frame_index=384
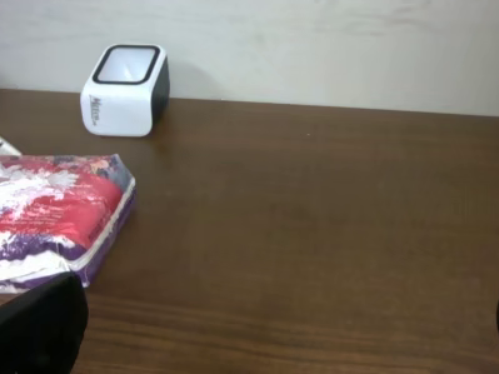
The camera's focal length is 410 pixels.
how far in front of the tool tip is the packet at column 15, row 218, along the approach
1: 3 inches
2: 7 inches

2

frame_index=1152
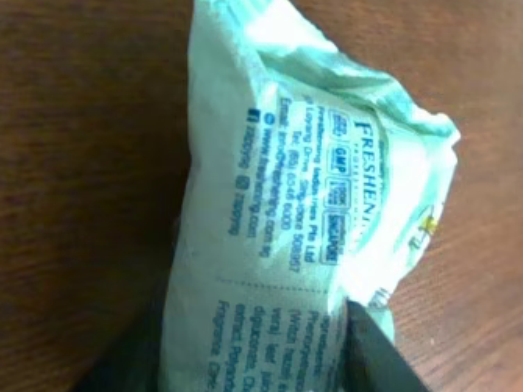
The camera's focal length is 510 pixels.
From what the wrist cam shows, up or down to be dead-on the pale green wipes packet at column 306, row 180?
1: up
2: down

1

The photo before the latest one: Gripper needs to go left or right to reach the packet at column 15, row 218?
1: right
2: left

2

